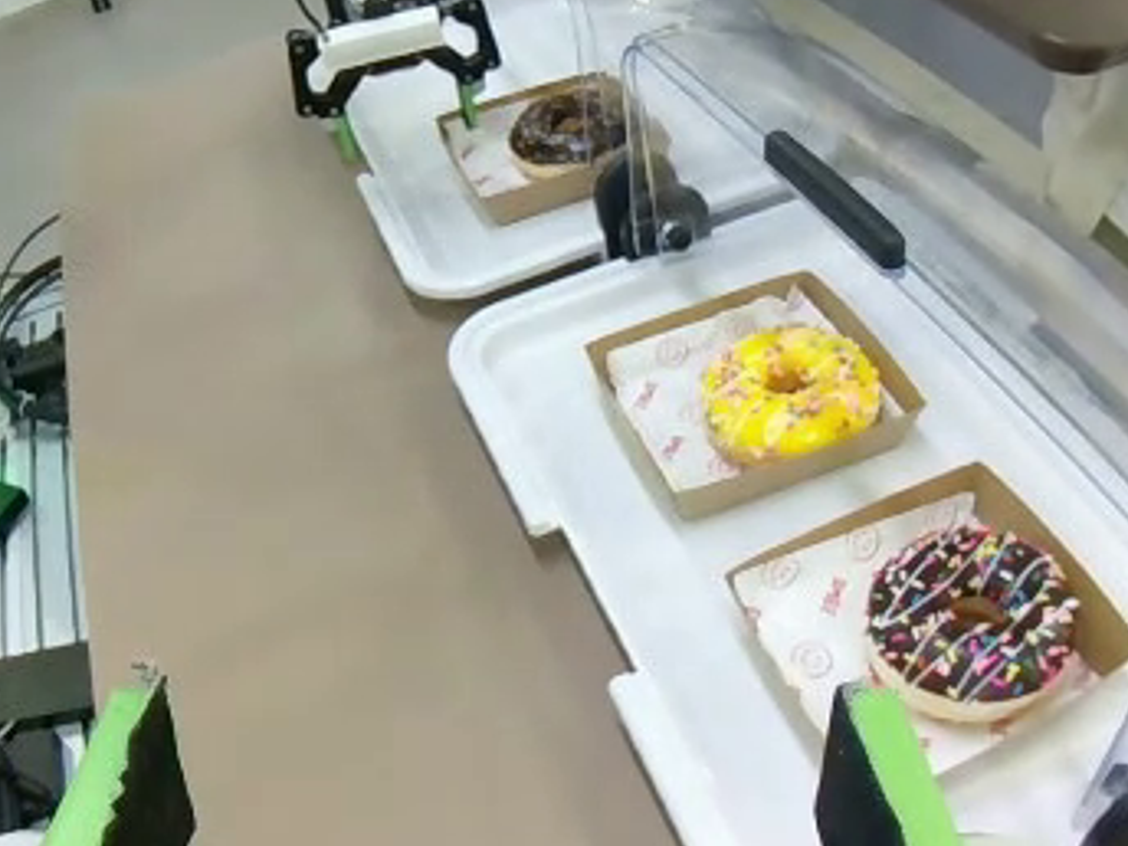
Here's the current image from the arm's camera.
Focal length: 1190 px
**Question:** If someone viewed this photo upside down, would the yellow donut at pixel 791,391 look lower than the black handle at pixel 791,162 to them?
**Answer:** no

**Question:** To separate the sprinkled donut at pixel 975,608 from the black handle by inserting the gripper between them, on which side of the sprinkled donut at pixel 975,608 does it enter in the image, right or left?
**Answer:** left

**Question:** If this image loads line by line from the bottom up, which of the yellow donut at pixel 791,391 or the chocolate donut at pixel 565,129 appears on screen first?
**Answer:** the yellow donut

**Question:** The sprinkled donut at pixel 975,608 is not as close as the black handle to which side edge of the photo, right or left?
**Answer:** left

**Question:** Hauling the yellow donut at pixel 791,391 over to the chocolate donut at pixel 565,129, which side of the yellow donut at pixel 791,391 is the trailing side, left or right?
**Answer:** right

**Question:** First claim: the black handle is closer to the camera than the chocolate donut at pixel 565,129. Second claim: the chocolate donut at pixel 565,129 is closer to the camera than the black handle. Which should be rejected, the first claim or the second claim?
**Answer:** the second claim

